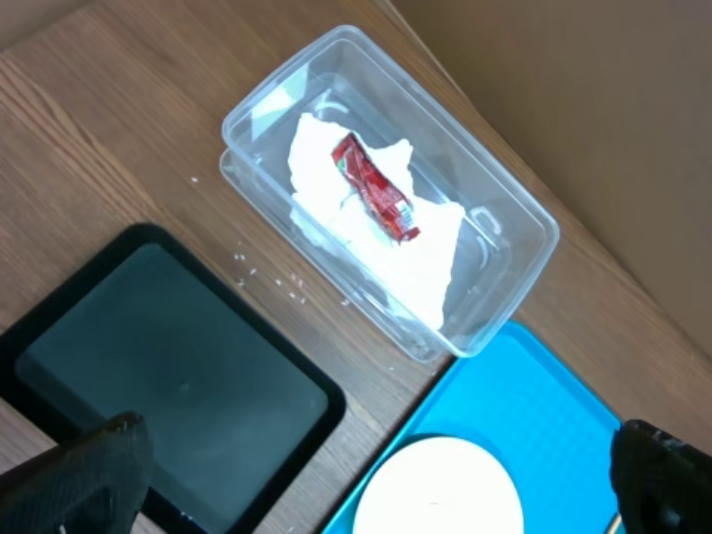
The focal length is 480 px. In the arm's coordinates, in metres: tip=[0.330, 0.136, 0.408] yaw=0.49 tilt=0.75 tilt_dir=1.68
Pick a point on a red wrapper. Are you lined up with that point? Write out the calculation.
Red wrapper: at (387, 202)
Where the gripper would land if lowered straight down: (246, 390)
Offset right in the picture ≈ 0.133 m
Offset up in the picture ≈ 0.201 m
Picture right, in the arm's axes = (cos(yaw), sin(yaw)) = (cos(0.49), sin(0.49)) = (0.882, 0.471)
Picture up, in the arm's axes = (-sin(yaw), cos(yaw)) = (-0.471, 0.882)
Move = offset right × picture right + offset up × picture up = 0.133 × (0.882, 0.471) + 0.201 × (-0.471, 0.882) = (0.023, 0.240) m
Goal = tip + move = (0.330, 0.136) + (0.023, 0.240) = (0.353, 0.376) m
Distance to move = √(0.023² + 0.240²) = 0.241 m
Lined up (within 0.02 m)? 0.241 ≥ 0.02, so no
